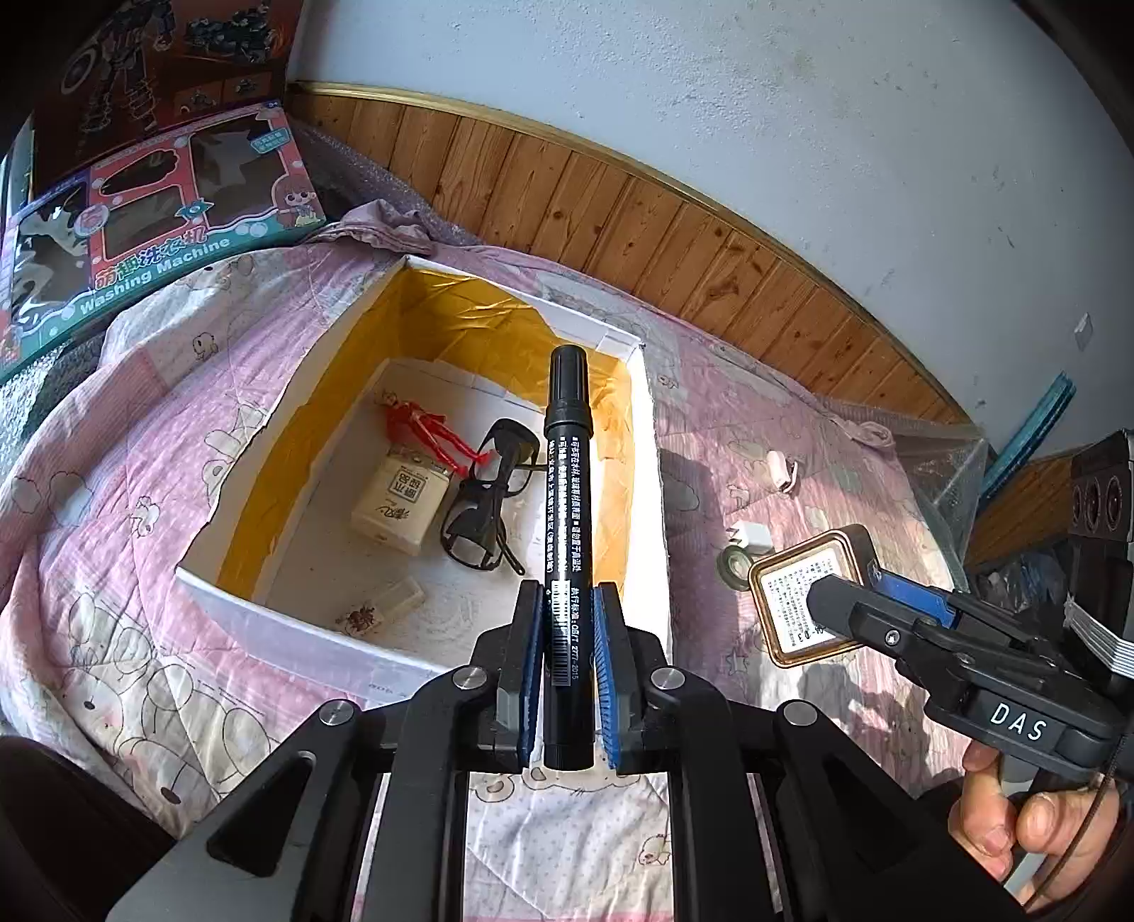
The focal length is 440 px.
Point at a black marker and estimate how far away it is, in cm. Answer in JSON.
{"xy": [568, 699], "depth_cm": 10.5}
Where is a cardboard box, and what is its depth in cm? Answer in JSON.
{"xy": [277, 564], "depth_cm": 24.6}
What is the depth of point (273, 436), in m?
0.204
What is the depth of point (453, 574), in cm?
30.3
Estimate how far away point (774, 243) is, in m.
0.582
